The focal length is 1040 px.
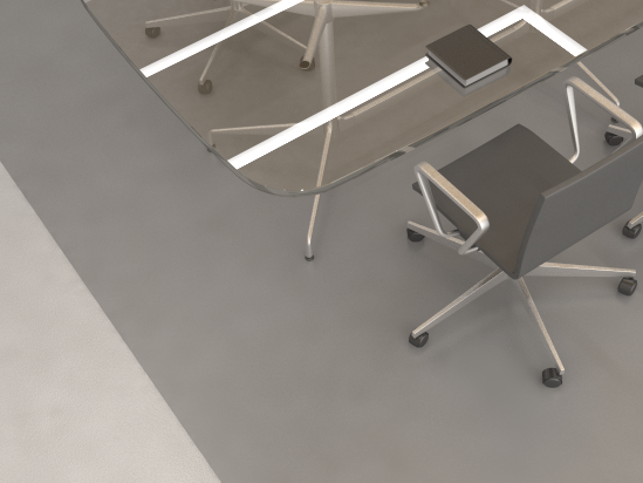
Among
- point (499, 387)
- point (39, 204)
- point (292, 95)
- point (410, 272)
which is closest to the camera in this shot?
point (292, 95)

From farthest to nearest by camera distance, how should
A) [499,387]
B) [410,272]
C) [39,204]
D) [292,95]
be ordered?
1. [39,204]
2. [410,272]
3. [499,387]
4. [292,95]

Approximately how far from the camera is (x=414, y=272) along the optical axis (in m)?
3.42

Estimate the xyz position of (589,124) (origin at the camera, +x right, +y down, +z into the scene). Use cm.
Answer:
(95, -41, 381)

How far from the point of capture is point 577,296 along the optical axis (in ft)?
10.9

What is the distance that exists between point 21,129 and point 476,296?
74.2 inches

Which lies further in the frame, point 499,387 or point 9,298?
point 9,298

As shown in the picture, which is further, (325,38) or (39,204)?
(39,204)

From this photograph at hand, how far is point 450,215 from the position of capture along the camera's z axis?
3008mm

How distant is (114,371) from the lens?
3.23m

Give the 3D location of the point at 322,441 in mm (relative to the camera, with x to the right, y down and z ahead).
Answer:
(3, 586, 3036)

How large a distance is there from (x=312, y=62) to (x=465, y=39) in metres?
0.44

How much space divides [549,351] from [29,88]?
7.54ft

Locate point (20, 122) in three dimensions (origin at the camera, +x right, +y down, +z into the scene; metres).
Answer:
(-1.17, -0.46, 3.99)

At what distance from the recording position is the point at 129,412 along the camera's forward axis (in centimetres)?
313

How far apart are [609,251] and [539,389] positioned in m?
0.59

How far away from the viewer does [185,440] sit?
306 cm

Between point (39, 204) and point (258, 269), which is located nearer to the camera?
point (258, 269)

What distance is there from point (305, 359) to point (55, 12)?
2112 mm

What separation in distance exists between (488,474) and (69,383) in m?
1.31

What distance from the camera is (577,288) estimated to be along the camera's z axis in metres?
3.35

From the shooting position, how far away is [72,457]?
120 inches

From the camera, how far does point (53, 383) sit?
321cm
